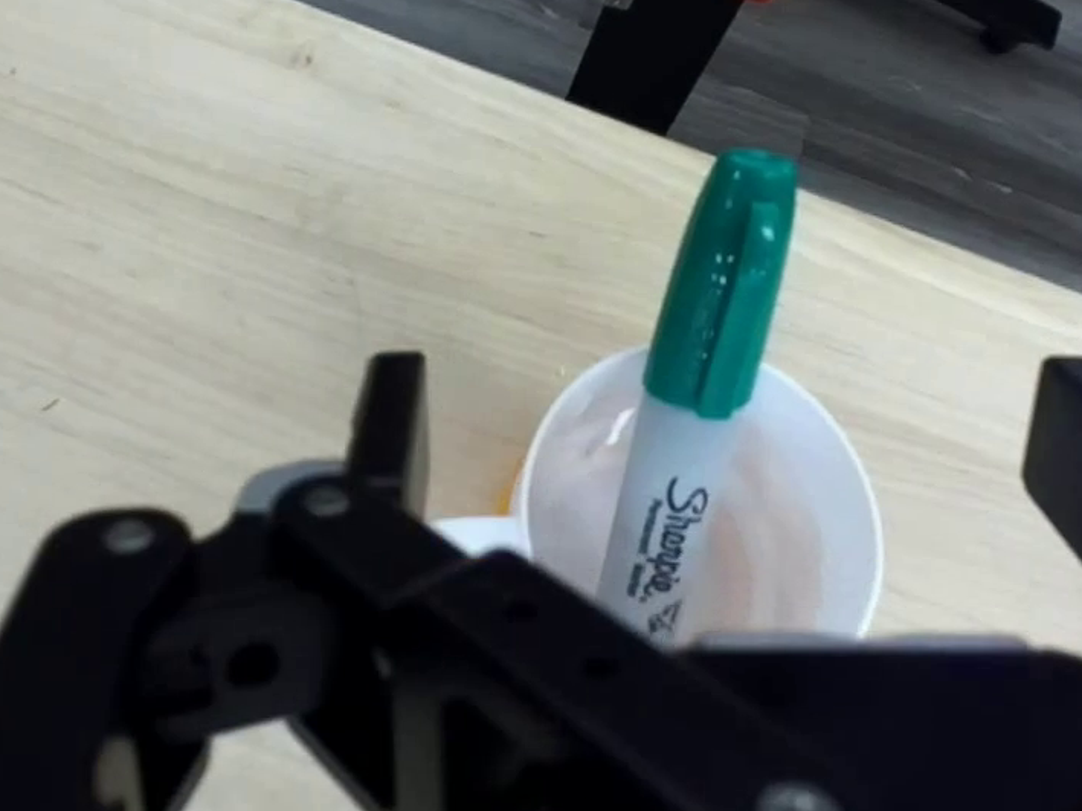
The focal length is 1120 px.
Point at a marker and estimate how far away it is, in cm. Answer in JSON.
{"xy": [722, 290], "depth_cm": 20.9}
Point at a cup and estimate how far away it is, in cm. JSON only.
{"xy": [791, 578], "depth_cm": 22.3}
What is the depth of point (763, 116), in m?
1.495
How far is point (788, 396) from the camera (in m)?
0.229
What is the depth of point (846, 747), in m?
0.083
